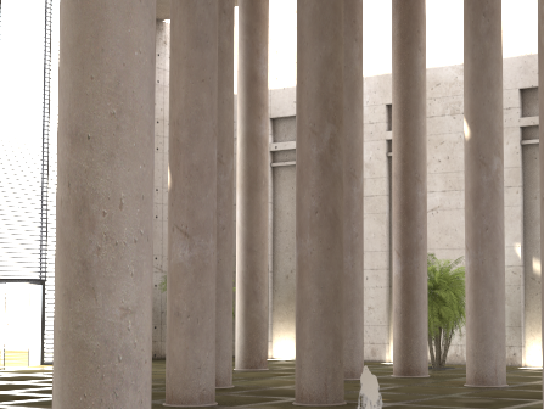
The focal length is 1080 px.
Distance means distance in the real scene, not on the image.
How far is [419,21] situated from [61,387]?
17.6 m

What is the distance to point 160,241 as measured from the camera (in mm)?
33650

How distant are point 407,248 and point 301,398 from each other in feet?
24.9

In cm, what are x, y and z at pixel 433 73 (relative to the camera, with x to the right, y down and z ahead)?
(453, -366, 3000)

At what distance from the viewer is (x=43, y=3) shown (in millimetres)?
30856

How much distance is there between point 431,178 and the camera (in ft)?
97.7

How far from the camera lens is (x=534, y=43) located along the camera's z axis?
92.6ft

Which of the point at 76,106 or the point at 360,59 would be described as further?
the point at 360,59

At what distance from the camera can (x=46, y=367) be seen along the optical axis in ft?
94.9

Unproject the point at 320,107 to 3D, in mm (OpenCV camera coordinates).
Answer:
(805, -1585, 17723)

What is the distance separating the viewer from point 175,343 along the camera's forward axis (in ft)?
57.3

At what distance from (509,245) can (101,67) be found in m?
20.8

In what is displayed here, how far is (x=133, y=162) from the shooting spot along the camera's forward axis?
8.98m

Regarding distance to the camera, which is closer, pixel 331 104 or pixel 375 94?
pixel 331 104

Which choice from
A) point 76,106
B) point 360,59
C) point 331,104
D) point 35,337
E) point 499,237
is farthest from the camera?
point 35,337

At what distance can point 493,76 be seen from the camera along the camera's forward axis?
70.7 feet

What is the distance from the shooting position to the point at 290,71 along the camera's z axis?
3306 centimetres

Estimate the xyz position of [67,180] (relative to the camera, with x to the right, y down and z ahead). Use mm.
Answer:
(-1659, -191, 8971)

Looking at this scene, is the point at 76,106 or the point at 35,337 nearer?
the point at 76,106

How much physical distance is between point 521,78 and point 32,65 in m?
13.2

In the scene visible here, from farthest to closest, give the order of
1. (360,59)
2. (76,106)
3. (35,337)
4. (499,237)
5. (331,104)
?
(35,337) > (360,59) > (499,237) > (331,104) > (76,106)

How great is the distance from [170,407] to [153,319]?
16103mm

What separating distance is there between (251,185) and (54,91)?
7.24 meters
